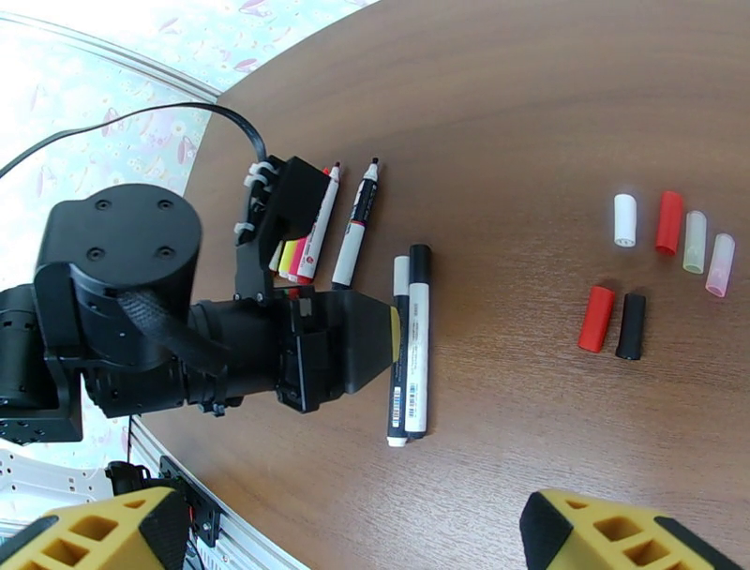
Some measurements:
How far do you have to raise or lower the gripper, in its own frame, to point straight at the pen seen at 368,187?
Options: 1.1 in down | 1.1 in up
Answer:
1.1 in up
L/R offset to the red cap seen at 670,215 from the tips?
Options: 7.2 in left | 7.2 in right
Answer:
7.2 in right
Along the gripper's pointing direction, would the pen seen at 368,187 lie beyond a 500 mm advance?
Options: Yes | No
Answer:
No
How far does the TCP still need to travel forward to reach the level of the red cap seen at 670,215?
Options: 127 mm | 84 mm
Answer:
127 mm
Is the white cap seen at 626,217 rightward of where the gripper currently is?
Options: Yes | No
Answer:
Yes
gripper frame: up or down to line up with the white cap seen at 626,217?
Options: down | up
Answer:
up
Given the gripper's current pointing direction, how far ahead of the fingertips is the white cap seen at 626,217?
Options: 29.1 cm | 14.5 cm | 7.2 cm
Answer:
14.5 cm
